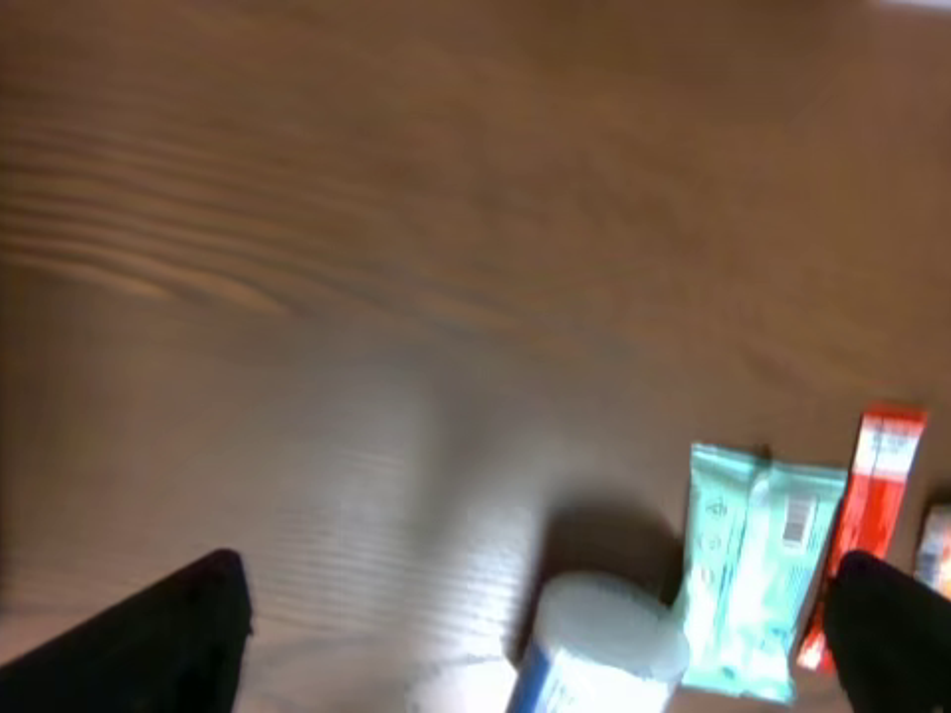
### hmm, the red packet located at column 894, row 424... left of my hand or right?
right

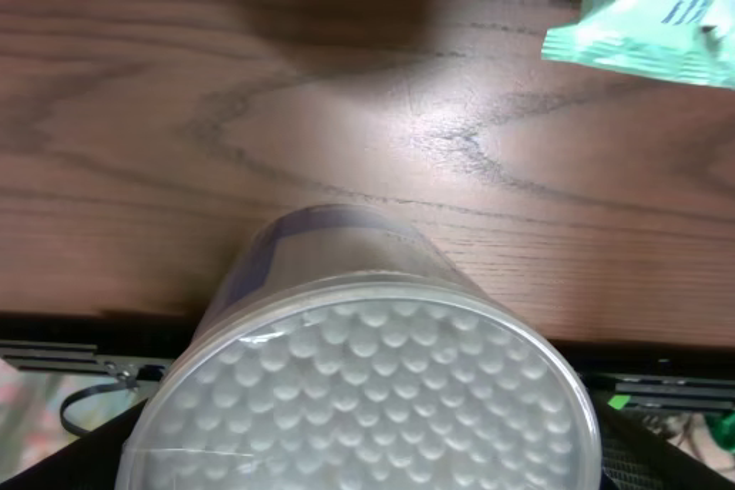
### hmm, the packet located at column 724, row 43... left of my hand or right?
right

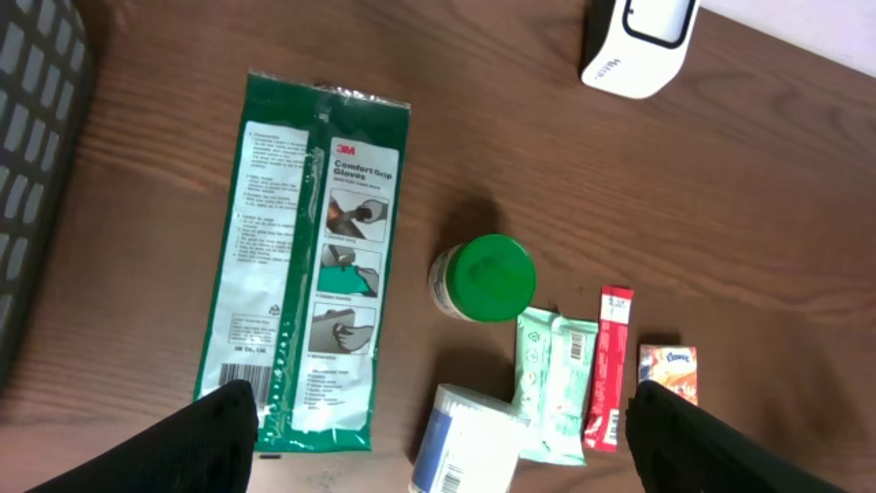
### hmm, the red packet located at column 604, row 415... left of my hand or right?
right

